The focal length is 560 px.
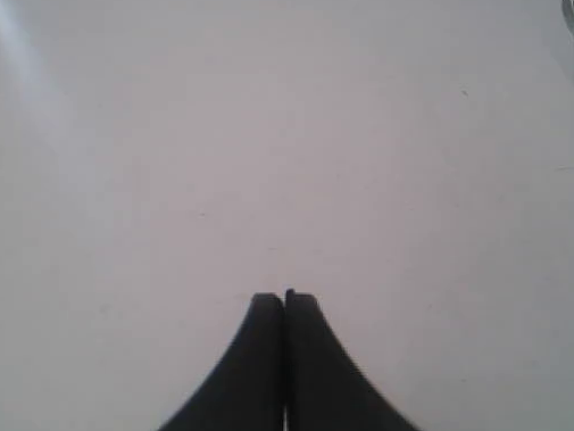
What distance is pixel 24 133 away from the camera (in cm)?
40.4

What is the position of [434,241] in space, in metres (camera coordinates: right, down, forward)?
(0.079, 0.014, 0.303)

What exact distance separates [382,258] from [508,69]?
0.705ft

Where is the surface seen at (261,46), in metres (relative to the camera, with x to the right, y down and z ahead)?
(-0.022, -0.147, 0.478)

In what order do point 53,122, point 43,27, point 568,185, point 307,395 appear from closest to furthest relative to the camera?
point 307,395
point 568,185
point 53,122
point 43,27

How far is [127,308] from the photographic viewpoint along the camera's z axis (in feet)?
0.93

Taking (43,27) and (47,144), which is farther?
(43,27)

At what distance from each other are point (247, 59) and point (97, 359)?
0.29m

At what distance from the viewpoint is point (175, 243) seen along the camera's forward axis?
0.31 metres

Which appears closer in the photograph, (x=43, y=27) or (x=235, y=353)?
(x=235, y=353)

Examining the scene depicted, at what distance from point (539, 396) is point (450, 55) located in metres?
0.29

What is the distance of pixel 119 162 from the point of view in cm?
37.2

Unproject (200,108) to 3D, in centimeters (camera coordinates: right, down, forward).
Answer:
(-6.5, -8.0, 41.4)

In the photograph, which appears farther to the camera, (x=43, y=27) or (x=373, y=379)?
(x=43, y=27)

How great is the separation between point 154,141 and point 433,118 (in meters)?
0.19

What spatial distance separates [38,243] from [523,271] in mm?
263

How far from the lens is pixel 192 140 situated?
0.38 m

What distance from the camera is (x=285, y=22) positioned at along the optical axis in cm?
50.9

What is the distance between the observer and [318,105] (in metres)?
0.41

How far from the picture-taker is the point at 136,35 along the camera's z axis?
0.51 metres

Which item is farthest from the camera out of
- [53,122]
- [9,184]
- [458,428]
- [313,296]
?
[53,122]

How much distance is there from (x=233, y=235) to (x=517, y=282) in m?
0.15

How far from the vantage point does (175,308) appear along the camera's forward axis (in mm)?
282
